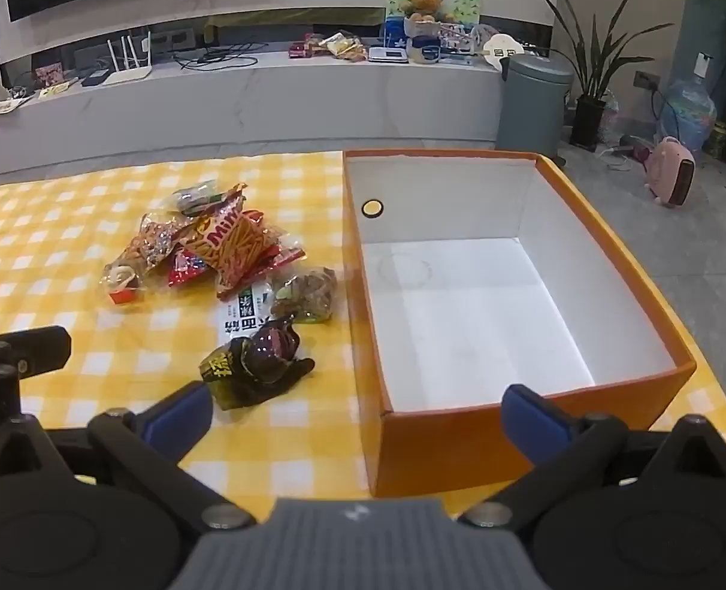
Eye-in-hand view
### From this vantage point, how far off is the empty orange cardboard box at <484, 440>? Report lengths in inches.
~9.3 in.

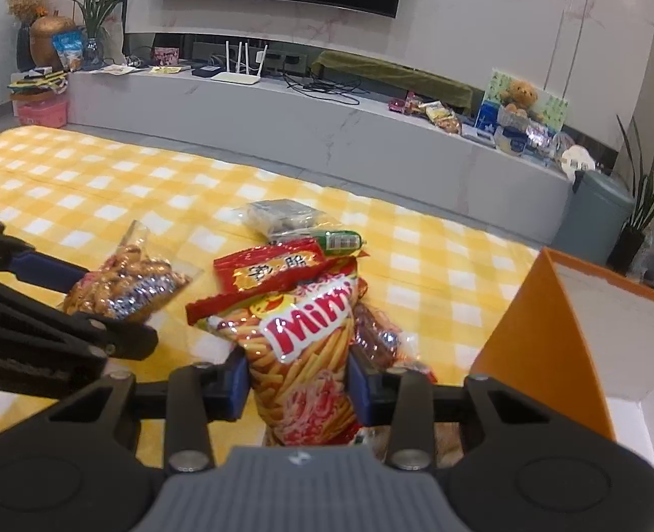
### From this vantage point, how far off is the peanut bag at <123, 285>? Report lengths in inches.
~6.2 in.

